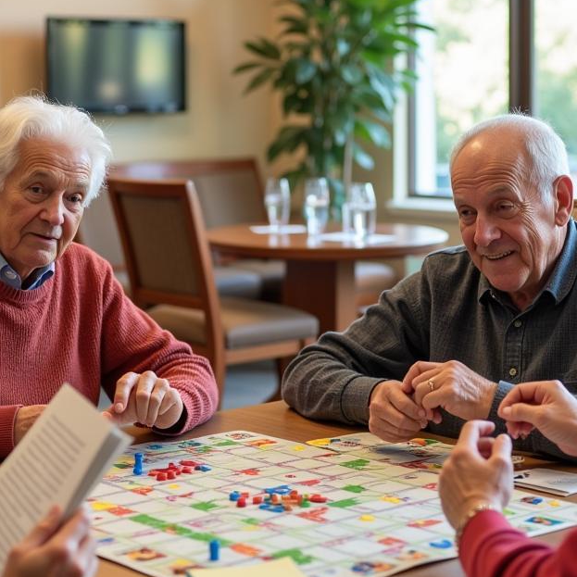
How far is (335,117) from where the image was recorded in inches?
255

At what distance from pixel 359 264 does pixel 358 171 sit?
1.21 m

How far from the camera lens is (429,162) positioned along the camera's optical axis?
7055 mm

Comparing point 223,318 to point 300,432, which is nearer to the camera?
point 300,432

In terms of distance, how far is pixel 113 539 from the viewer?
1.48 meters

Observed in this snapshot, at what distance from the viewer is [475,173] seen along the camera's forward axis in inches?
82.1

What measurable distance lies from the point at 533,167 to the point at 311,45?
179 inches

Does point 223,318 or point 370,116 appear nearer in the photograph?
point 223,318

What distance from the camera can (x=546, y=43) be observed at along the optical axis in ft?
21.0

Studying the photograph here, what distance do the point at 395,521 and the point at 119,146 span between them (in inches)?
227

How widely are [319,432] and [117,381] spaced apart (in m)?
0.47

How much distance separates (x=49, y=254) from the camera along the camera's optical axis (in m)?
2.18

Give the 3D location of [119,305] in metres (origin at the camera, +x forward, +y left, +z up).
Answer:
(2.29, 0.31, -0.03)

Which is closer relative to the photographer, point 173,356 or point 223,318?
point 173,356

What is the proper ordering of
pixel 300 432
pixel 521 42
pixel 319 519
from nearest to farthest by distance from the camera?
1. pixel 319 519
2. pixel 300 432
3. pixel 521 42

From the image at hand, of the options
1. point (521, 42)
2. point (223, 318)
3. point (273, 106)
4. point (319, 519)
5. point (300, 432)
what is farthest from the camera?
point (273, 106)

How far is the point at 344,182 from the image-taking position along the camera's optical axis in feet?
23.0

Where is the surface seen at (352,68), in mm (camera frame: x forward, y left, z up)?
(6419, -330, 1139)

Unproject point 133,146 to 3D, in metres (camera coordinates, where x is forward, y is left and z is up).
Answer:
(7.13, 0.89, 0.82)

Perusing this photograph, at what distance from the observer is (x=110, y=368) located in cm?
230

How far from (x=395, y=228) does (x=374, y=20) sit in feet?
4.84

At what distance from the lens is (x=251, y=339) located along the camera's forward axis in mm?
4672

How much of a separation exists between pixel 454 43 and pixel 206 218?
5.53ft
